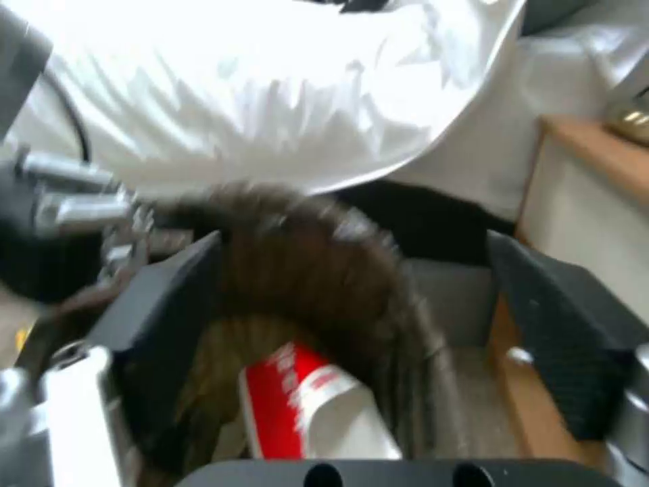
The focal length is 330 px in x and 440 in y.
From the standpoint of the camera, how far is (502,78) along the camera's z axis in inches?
23.49

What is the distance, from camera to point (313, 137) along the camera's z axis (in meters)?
0.61

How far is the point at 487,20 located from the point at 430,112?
12.4cm

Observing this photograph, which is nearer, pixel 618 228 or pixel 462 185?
pixel 618 228

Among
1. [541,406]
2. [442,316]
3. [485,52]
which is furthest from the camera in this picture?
[442,316]

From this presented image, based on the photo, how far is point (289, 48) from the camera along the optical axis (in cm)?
60.4

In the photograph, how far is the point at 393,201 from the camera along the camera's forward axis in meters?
0.72

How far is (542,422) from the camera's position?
0.62 metres

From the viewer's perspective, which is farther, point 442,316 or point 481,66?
point 442,316

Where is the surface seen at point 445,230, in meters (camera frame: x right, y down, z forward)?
(0.272, -0.019, 0.741)

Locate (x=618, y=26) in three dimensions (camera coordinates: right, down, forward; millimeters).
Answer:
(495, -272, 549)

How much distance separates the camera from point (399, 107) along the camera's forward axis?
56.8cm

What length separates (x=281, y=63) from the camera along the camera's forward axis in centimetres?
60.3

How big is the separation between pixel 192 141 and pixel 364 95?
355 mm

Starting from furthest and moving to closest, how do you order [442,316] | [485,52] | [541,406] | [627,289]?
[442,316] → [541,406] → [485,52] → [627,289]

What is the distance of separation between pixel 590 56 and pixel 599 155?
20.5 centimetres

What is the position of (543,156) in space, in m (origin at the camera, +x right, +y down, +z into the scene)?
(0.406, -0.119, 0.605)

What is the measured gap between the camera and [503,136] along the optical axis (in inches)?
25.02

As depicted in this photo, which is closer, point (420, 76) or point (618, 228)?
point (618, 228)

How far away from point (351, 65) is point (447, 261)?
0.41 meters

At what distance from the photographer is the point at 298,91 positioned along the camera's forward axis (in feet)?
1.96

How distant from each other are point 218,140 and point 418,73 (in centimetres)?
39.5

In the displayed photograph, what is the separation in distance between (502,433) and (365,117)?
57.1cm
